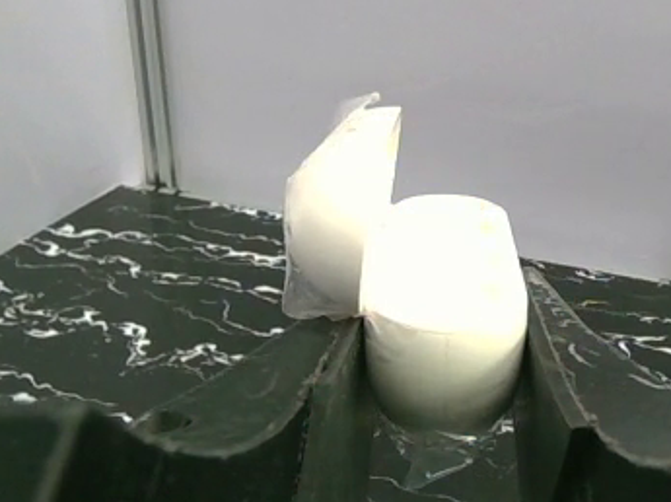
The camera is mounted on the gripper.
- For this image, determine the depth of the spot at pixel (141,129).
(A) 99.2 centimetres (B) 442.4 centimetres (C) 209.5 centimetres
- (A)
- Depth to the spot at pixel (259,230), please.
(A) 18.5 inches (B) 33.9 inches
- (B)
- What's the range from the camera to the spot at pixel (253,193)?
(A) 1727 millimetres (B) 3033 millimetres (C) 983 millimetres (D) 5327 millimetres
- (C)
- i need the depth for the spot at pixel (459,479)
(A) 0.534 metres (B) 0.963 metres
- (A)
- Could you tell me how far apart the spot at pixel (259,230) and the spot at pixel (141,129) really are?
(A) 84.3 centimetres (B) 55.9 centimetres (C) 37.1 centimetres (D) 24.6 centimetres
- (D)
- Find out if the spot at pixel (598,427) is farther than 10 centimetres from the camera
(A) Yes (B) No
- (B)
